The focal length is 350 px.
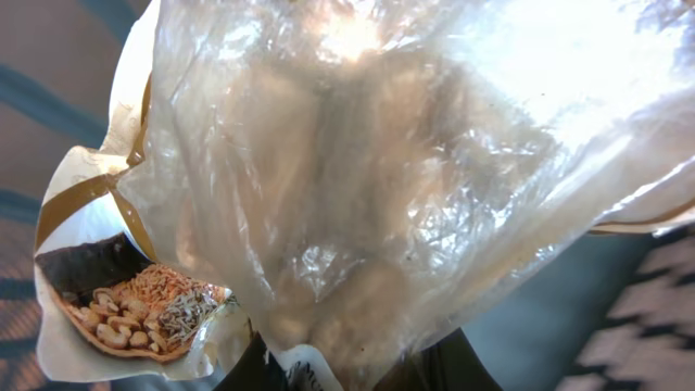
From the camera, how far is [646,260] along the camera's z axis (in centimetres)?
22.9

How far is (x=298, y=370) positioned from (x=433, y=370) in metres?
0.023

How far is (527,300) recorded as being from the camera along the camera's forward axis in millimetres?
251

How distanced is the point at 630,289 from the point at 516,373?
0.298 feet

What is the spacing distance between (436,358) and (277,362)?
28 mm

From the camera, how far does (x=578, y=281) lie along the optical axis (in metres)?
0.250

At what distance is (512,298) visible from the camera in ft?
0.828

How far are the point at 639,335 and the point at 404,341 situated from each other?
201 millimetres

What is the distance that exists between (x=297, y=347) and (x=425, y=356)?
24 mm

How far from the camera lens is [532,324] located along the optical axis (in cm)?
24.6

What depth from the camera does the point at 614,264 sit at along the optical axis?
0.809 feet

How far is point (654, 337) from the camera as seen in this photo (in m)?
0.187

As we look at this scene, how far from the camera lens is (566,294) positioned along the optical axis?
9.78 inches

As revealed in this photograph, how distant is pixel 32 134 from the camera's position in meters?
0.115

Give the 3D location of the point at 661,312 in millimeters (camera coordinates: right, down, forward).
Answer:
(174, 64, 194)

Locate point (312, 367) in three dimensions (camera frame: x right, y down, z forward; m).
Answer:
(-0.007, 0.031, 0.063)

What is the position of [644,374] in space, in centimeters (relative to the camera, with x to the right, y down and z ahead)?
(14.9, 9.0, 17.7)
